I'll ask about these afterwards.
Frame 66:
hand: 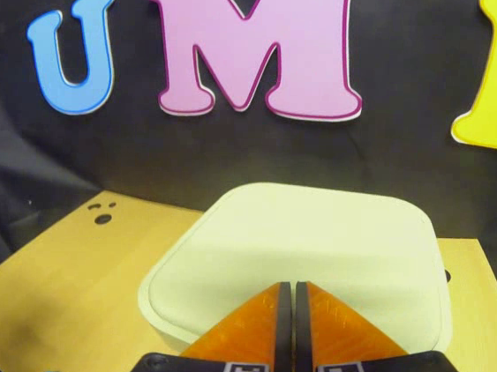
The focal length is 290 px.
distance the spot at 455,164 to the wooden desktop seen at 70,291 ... 30 in
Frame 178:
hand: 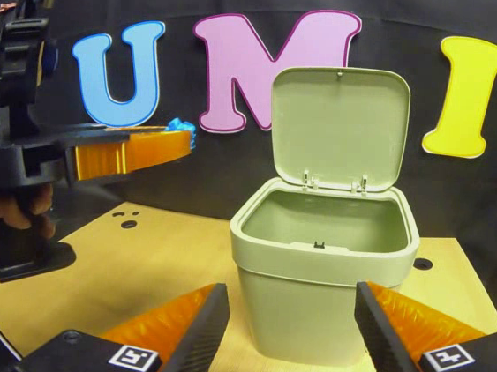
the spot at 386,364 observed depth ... 3 in
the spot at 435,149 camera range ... 18 in
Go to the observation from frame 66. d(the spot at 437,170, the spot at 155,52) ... 20 in
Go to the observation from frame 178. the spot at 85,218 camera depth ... 34 in
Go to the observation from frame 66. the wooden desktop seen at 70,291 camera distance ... 18 in
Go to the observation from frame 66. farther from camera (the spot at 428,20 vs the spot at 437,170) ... the spot at 437,170
